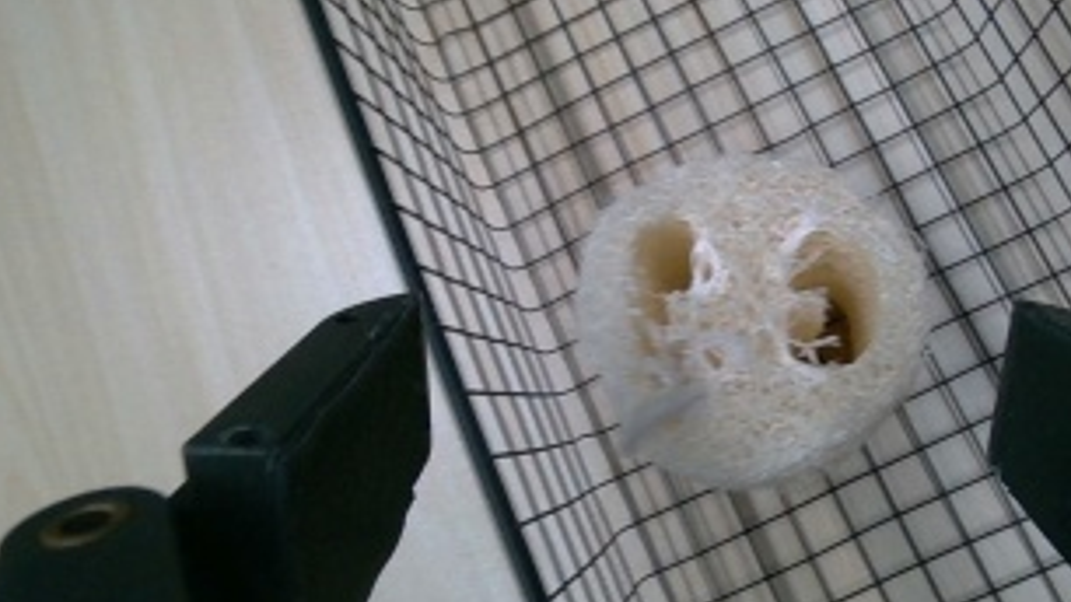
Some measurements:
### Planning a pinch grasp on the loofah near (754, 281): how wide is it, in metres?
0.058 m

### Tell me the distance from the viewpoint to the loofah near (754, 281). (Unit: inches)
5.2 in

